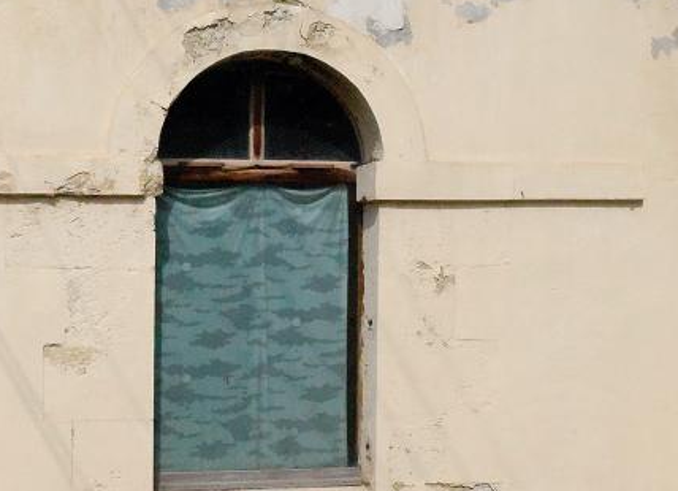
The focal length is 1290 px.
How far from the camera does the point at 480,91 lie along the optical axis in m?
7.32

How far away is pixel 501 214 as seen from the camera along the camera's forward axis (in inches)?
289

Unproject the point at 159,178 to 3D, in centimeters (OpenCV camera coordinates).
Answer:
(-95, -36, 676)

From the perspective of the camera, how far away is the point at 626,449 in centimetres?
755

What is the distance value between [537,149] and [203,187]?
1906 millimetres

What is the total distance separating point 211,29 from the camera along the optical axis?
22.6ft

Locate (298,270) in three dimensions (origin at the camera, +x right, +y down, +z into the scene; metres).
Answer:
(-0.23, 0.14, 7.29)

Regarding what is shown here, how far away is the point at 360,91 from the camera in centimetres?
709

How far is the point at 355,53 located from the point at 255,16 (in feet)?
1.94

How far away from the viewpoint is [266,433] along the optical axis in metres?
7.21

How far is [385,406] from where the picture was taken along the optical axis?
7129 mm

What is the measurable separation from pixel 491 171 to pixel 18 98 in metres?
2.64

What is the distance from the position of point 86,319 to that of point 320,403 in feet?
4.82

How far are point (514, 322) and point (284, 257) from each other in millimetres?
1340

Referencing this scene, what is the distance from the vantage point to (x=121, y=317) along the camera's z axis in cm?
671

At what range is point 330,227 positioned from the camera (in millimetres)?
7342

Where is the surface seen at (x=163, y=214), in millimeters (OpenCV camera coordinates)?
(-971, -172, 7072)

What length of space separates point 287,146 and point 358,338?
3.82 feet
